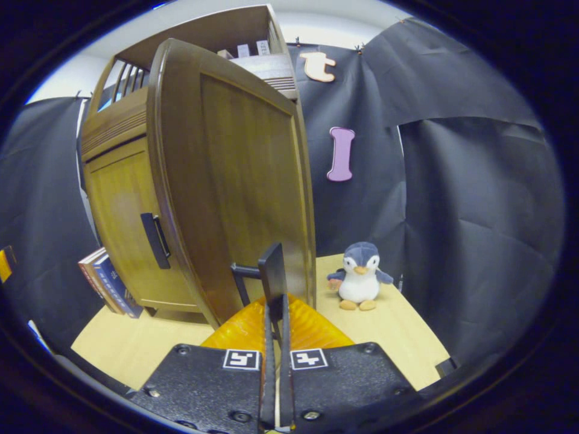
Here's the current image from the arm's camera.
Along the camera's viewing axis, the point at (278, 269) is 138 mm out.
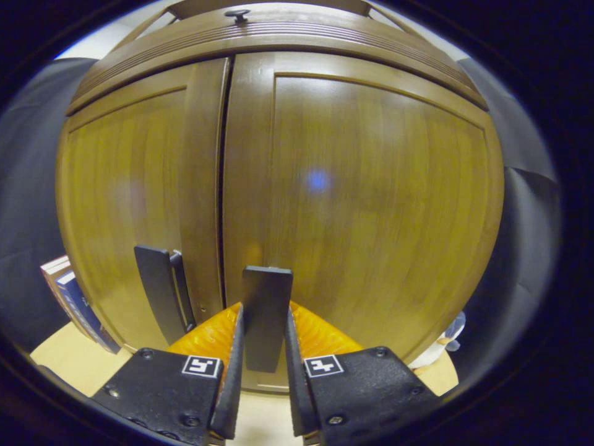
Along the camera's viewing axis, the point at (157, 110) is 110 mm out.
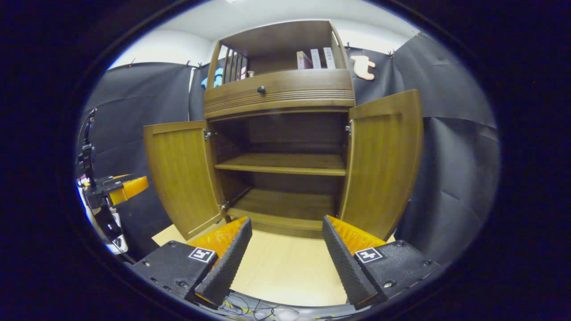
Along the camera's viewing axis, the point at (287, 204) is 745 mm out.
